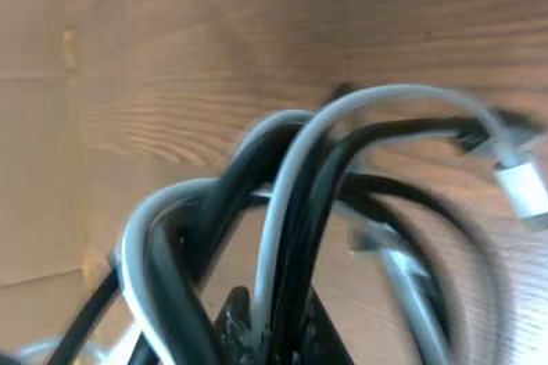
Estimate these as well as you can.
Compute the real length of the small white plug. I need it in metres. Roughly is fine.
Approx. 0.03 m.
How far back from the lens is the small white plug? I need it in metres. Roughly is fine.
Approx. 0.21 m.
